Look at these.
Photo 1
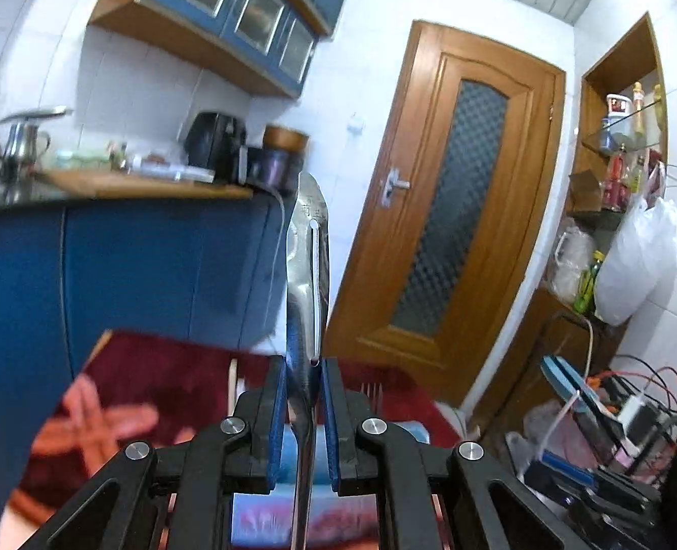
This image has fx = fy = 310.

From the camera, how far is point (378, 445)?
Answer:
Roughly 0.073m
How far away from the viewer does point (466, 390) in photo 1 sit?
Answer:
Roughly 1.523m
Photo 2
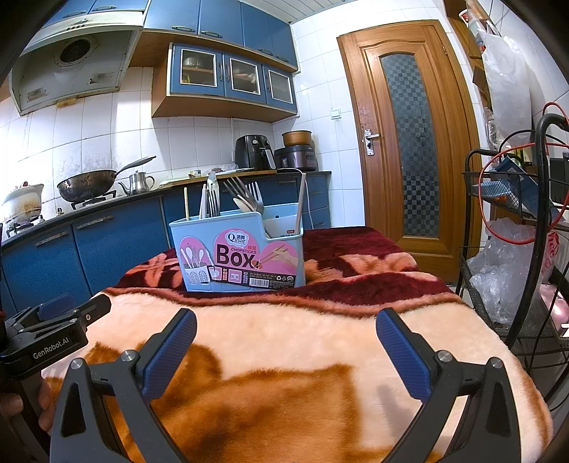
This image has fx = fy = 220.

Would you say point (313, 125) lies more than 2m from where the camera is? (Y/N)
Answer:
N
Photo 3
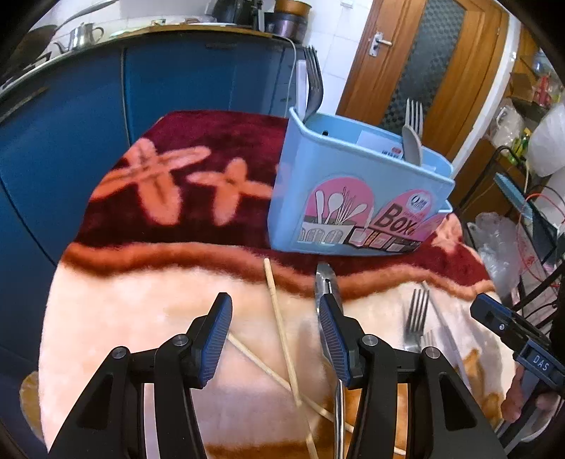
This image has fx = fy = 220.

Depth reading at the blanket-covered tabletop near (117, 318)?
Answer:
Roughly 0.119m
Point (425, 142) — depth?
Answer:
Roughly 1.069m
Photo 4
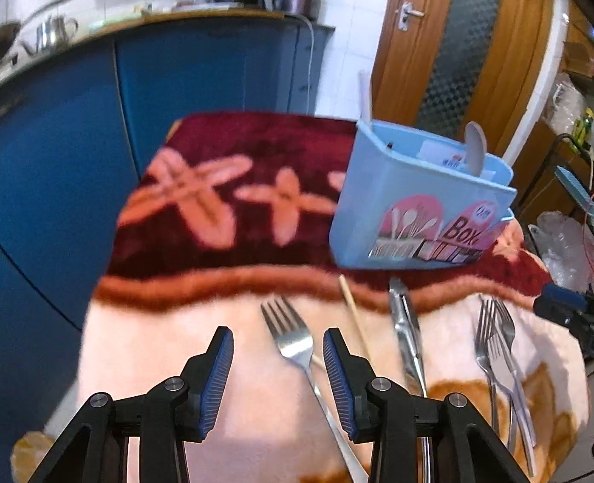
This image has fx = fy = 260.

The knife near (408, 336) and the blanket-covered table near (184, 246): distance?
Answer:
Roughly 0.192m
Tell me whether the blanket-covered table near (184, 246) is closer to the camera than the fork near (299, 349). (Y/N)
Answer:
N
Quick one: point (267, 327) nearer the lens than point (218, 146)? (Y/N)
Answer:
Y
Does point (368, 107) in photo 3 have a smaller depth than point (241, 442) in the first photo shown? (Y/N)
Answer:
N
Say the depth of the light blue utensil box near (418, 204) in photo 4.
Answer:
Roughly 0.169m
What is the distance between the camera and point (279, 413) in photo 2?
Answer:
Roughly 0.112m
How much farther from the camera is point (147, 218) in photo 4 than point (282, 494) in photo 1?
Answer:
0.041m
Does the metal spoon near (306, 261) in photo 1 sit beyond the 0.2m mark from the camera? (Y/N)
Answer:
N
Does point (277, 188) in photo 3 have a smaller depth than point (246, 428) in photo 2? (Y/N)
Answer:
N
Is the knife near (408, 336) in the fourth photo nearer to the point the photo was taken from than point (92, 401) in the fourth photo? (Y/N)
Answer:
N
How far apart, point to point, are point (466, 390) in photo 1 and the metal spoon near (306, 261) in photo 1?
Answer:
Roughly 1.697m
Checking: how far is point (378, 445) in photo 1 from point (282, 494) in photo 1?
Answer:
Roughly 0.155m
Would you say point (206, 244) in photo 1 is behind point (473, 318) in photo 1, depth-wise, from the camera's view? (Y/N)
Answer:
N
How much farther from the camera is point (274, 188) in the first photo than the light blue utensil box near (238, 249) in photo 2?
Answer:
1.078m
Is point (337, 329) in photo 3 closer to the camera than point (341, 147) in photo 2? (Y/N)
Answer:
Y
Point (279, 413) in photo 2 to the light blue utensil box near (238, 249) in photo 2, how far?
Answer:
Roughly 0.204m
